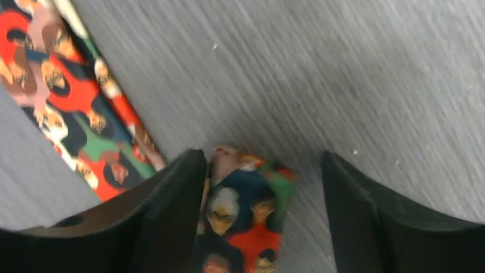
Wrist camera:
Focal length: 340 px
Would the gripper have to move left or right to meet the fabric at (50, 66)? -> left
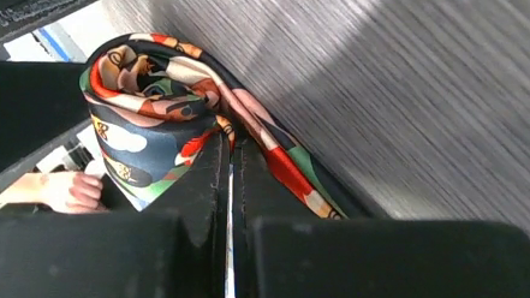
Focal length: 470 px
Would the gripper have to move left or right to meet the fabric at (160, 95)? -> left
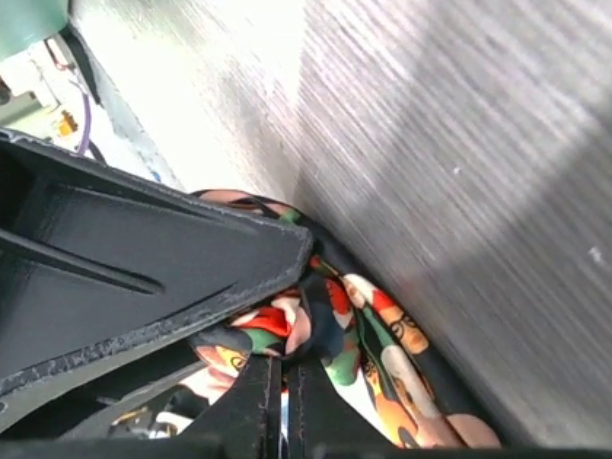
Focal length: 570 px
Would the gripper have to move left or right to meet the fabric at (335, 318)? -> right
